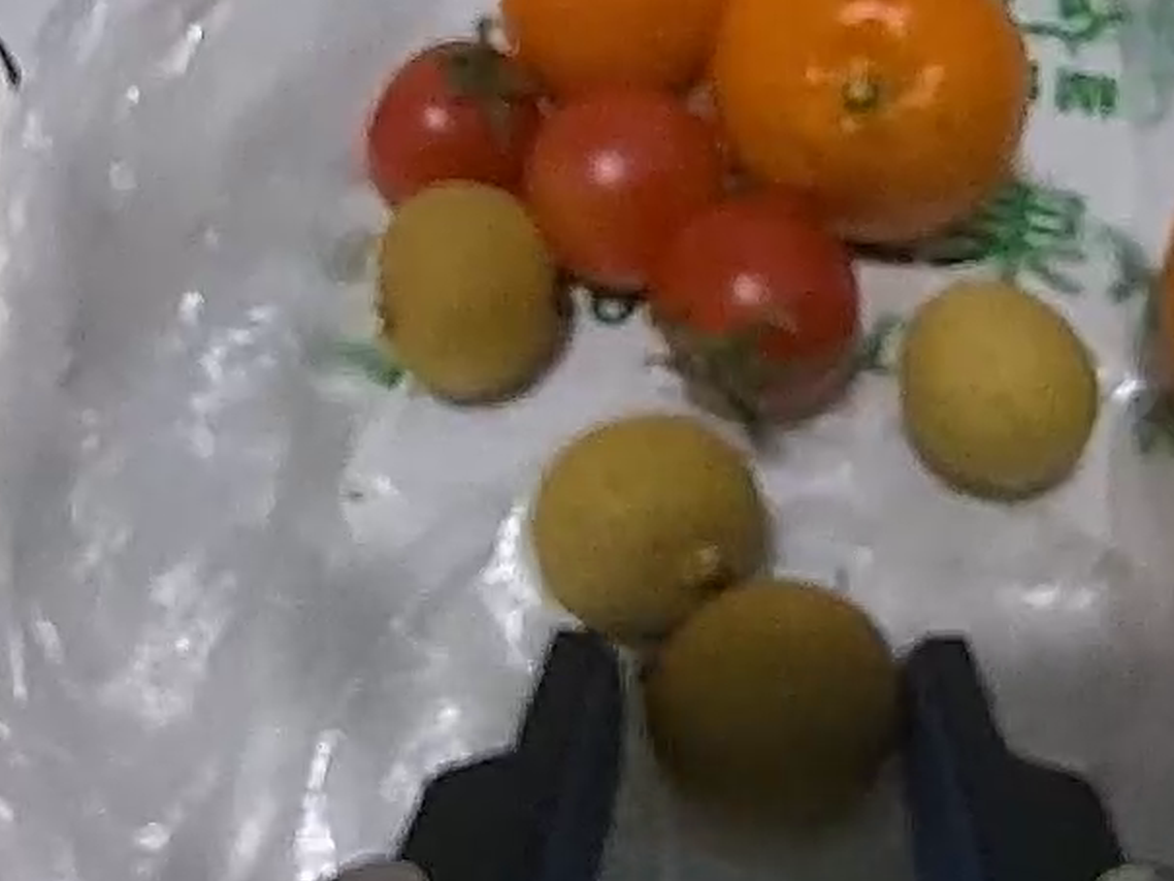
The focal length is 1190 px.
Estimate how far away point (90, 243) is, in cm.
12.9
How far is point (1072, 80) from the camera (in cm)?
19.7
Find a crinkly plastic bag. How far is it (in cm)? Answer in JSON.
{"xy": [216, 210], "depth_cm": 15.5}
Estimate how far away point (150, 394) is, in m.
0.137
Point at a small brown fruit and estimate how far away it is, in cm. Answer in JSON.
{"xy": [769, 705], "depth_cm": 11.0}
